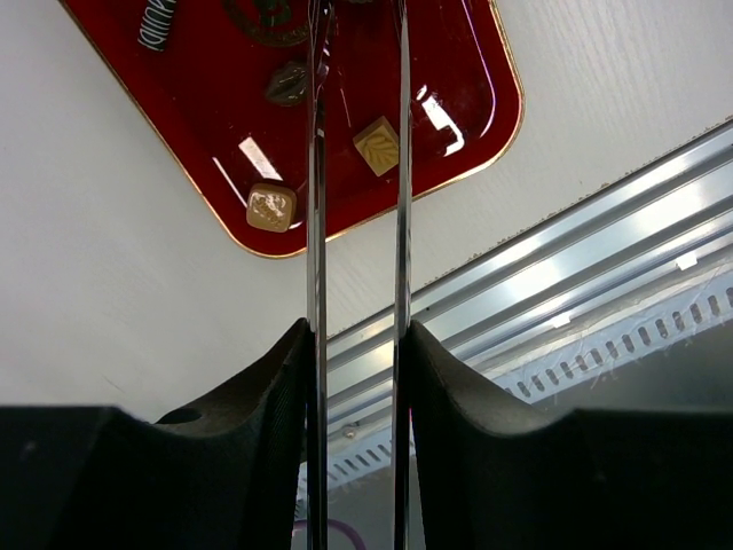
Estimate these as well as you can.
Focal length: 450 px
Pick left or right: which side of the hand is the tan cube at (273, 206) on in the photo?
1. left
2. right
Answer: 1
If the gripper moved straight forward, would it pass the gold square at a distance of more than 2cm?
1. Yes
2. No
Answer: 2
